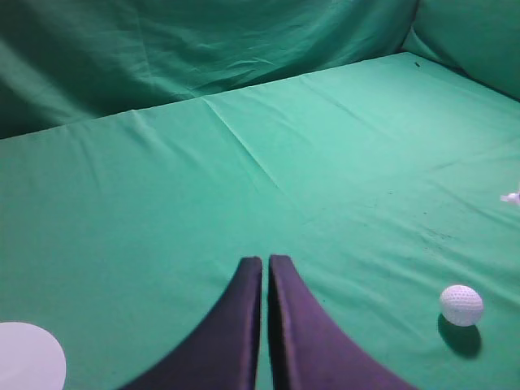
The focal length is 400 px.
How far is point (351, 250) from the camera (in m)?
0.48
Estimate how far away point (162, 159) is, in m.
0.61
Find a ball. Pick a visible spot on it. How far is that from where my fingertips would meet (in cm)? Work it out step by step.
Where the fingertips would meet: at (267, 286), depth ≈ 12.0 cm
Ball: at (461, 302), depth ≈ 39.8 cm
Ahead = object depth - fingertip depth = 39.8 - 12.0 = 27.8 cm
Right of the fingertips ≈ 19.6 cm
Down from the fingertips ≈ 8.8 cm
Distance = √(ahead² + right² + down²) = √(27.8² + 19.6² + 8.8²) = 35.1 cm
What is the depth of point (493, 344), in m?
0.40
